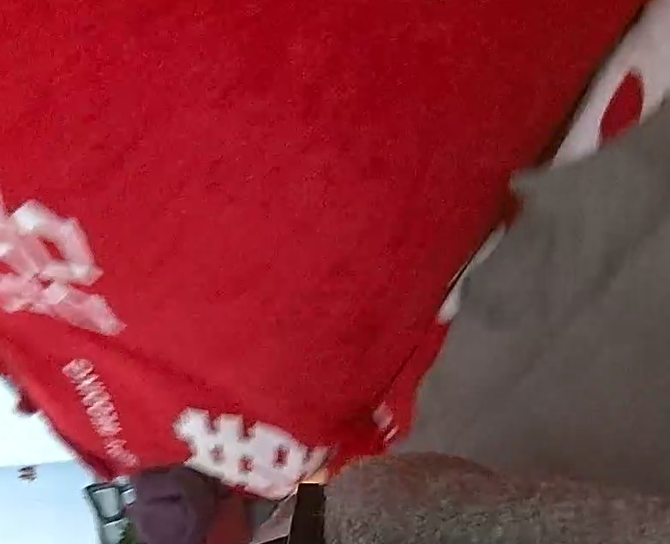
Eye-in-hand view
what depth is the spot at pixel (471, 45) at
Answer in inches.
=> approximately 8.1in
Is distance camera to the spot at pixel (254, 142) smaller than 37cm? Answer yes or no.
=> yes
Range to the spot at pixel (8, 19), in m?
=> approximately 0.206m
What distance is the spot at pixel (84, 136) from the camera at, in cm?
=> approximately 27.2cm
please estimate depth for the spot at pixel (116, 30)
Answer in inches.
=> approximately 8.4in
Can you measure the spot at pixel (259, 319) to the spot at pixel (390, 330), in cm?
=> approximately 10.7cm
